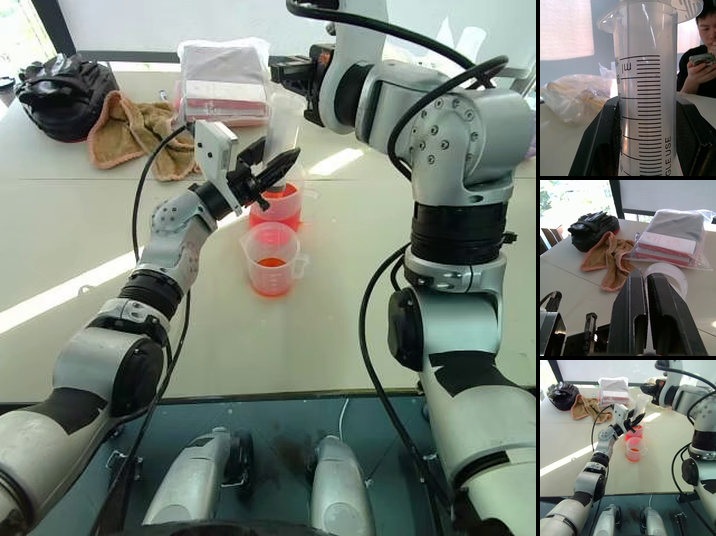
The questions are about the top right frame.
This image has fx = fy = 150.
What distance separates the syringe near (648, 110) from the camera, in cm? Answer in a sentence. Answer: The camera sees the syringe near (648, 110) at a depth of 7.8 cm.
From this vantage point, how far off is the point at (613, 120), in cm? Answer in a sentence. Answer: The range from the camera to the point at (613, 120) is 7.4 cm.
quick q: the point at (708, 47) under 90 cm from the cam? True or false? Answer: True.
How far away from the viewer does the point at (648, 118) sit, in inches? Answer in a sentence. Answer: From the lens, the point at (648, 118) is about 3.1 in away.
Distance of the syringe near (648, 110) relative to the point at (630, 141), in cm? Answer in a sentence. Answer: A straight line from the point at (630, 141) to the syringe near (648, 110) would be 2.3 cm long.
